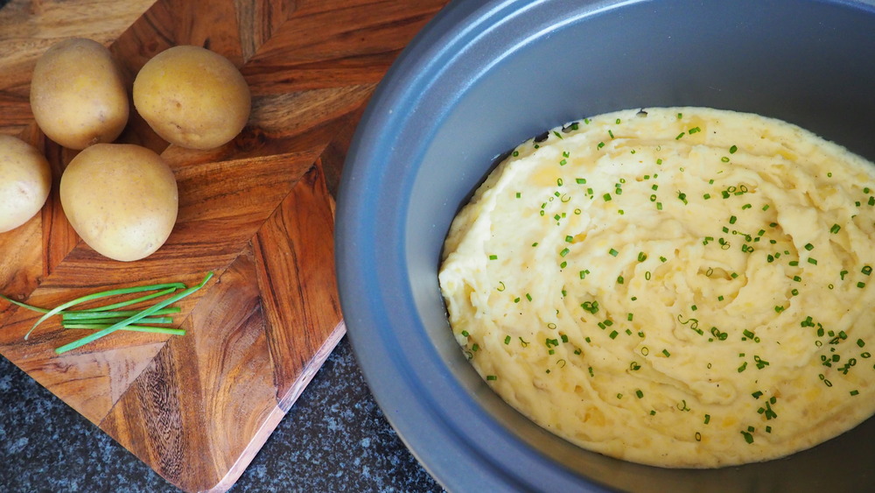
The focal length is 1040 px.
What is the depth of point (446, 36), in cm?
48.4
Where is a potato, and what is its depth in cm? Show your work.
Position in the image: (120, 200)
Edge pixels: (75, 157), (164, 242)
Size in pixels = sqrt((164 - 75)^2 + (242 - 157)^2) = 123 px
True size ≈ 6.6 cm
Distance from the camera = focal length * true size / size in pixels = 1040 * 6.6 / 123 = 55.8 cm
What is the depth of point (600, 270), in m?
0.537
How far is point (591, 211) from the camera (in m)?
0.550
